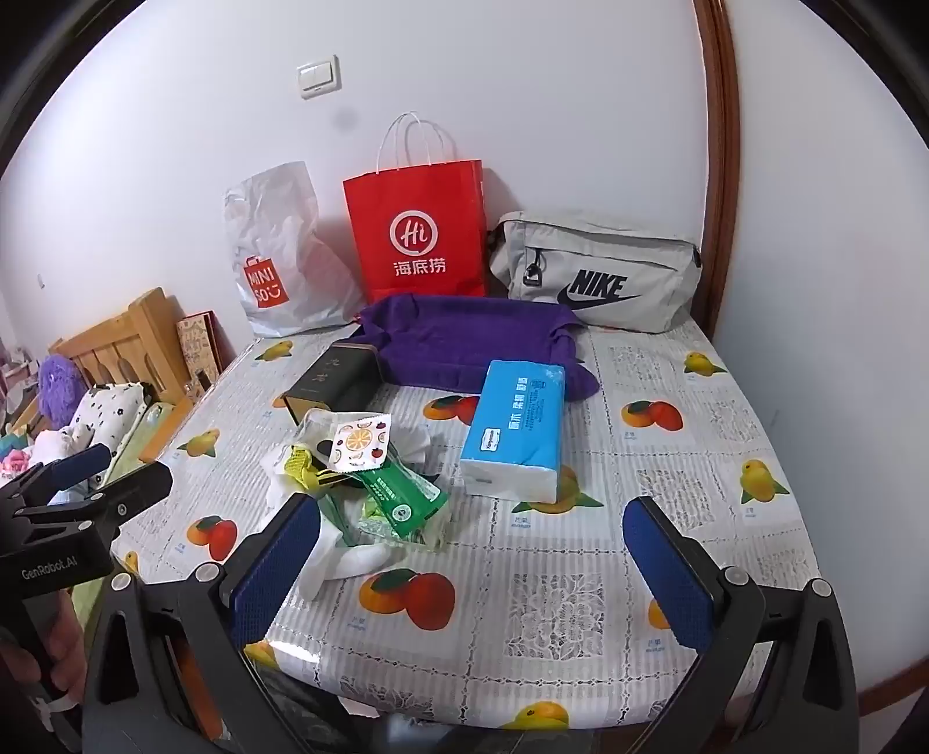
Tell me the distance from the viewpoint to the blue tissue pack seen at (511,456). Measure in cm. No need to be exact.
The blue tissue pack seen at (511,456) sits about 31 centimetres away.
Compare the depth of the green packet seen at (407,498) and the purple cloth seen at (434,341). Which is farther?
The purple cloth.
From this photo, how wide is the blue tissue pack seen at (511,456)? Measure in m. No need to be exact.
Around 0.08 metres across.
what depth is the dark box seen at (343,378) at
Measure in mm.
The depth is 411 millimetres.
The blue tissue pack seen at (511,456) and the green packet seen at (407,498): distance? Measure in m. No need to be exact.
About 0.10 metres.
